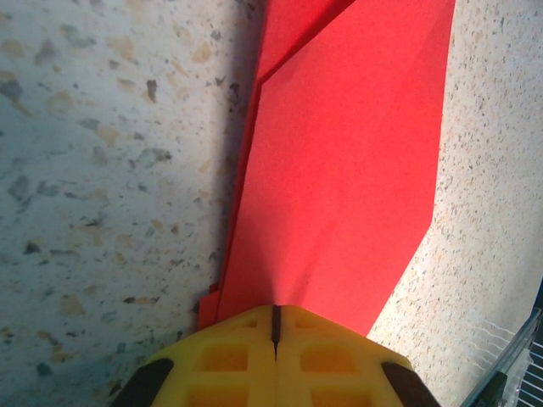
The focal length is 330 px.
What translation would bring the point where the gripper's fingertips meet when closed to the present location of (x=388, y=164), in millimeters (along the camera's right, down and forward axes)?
(37, -47, 14)

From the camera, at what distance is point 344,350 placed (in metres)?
0.069

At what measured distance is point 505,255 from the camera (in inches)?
10.84

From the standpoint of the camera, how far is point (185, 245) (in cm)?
7.1

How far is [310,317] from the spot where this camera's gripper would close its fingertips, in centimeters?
1.6

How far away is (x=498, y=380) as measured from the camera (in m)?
0.387

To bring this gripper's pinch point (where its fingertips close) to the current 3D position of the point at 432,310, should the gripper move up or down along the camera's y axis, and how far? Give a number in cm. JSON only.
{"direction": "down", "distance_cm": 2.7}

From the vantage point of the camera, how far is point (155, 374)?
0.058 m

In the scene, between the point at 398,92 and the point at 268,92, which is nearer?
the point at 268,92

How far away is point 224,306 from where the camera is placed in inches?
3.11

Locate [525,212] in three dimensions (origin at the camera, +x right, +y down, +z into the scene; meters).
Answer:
(0.224, 0.008, 0.287)

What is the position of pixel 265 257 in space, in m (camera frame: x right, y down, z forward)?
(-0.001, 0.013, 0.081)

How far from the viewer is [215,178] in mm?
71

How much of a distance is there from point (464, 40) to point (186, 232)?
0.447 ft

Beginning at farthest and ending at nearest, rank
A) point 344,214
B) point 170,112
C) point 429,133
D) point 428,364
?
1. point 428,364
2. point 429,133
3. point 344,214
4. point 170,112

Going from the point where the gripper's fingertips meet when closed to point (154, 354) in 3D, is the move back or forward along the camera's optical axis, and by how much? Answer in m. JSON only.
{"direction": "back", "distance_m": 0.028}

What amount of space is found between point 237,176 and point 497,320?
1.171 ft

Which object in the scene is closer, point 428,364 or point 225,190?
point 225,190

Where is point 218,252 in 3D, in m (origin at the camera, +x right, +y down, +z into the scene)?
(-0.012, 0.011, 0.077)

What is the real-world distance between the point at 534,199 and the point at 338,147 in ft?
1.023

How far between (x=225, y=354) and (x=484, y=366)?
14.86 inches

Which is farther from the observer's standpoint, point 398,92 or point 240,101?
point 398,92

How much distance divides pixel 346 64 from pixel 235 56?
1.14 inches

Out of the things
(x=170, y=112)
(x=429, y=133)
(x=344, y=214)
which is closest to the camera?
(x=170, y=112)

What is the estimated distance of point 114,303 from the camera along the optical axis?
0.063m

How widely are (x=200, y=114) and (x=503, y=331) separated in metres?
0.425

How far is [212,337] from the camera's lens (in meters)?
0.071
